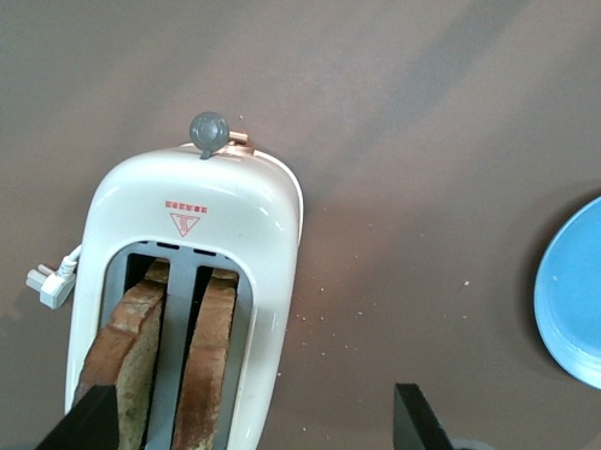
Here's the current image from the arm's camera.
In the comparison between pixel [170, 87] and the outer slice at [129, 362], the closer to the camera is the outer slice at [129, 362].
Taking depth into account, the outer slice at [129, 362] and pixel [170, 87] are 26 centimetres apart.
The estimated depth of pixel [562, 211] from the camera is 43 centimetres.
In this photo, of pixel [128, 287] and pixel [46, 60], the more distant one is pixel [46, 60].
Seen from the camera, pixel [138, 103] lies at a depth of 41 centimetres.
